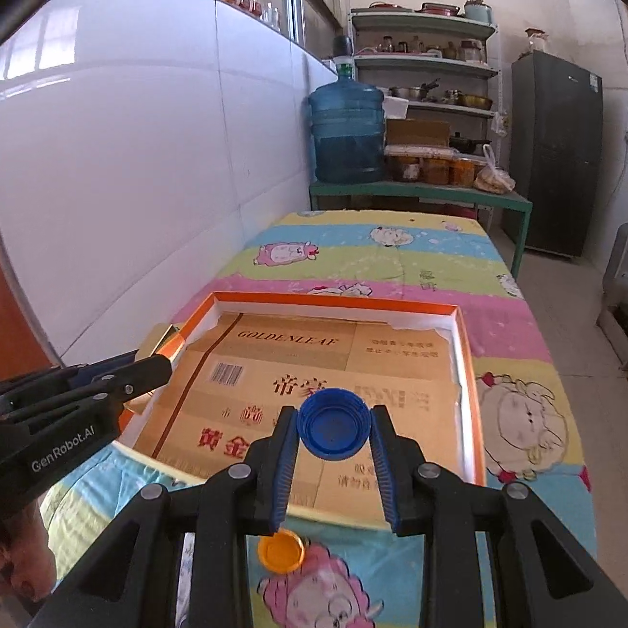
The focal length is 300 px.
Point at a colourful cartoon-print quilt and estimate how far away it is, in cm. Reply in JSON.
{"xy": [358, 578], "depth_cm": 14.3}
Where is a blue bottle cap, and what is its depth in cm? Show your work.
Pixel: (334, 419)
Endpoints: (334, 388), (334, 460)
Size in the image = 460 - 388 = 72 px
Real size ~ 3.0 cm
Distance = focal length * real size / size in the image = 300 * 3.0 / 72 = 12.5 cm
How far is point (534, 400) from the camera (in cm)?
23.7
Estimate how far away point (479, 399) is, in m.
0.248
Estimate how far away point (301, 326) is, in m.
0.339
